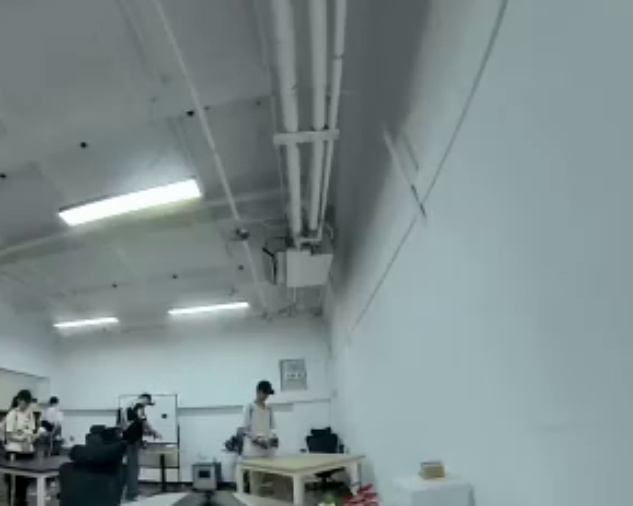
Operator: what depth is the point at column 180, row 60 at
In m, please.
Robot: 1.69
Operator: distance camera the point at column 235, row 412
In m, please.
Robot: 5.56
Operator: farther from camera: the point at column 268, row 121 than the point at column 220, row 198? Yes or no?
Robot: No.
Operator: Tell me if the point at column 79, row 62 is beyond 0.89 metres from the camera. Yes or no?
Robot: Yes.
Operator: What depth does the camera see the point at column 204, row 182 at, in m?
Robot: 3.57
